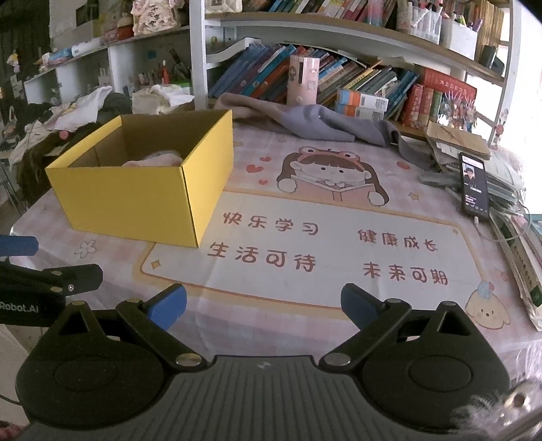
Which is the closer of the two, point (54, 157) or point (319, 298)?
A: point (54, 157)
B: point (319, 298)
B
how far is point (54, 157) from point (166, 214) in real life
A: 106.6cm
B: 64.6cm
B
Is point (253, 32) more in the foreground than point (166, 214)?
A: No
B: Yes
A
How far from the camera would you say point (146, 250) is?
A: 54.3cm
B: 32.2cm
B
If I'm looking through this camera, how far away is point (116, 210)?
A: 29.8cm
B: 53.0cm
A
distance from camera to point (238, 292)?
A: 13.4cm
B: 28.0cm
B
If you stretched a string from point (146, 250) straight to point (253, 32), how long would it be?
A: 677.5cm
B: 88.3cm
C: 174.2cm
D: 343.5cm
B
